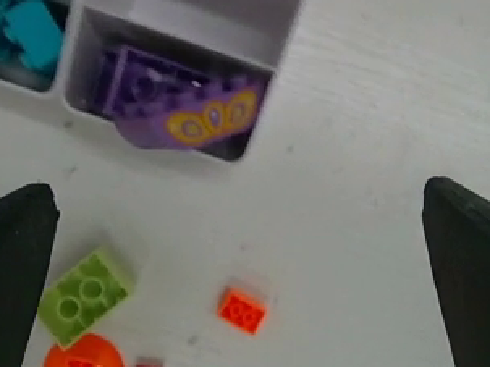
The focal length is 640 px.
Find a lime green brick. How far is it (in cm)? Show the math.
Location: (84, 293)
Endpoints: (45, 327), (118, 265)
Size in pixels = sqrt((118 - 45)^2 + (327 - 265)^2) = 96 px
Real size ≈ 5.2 cm
Distance = focal length * real size / size in pixels = 640 * 5.2 / 96 = 34.7 cm
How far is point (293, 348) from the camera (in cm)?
37.1
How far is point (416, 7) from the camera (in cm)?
38.6
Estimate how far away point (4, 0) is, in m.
0.307
